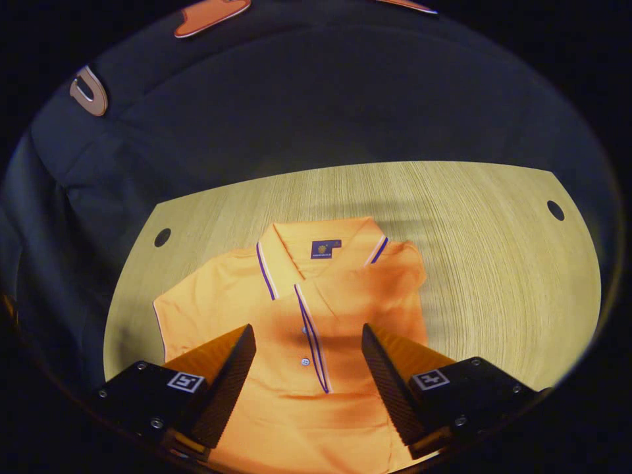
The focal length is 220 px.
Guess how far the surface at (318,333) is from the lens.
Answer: 21.0 centimetres.
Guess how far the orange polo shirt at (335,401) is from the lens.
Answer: 15.7 centimetres.
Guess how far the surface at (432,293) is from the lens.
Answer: 21.6 centimetres.
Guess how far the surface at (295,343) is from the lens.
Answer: 20.9 centimetres.
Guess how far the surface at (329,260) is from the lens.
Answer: 26.1 centimetres.
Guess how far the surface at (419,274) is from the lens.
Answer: 21.5 centimetres.
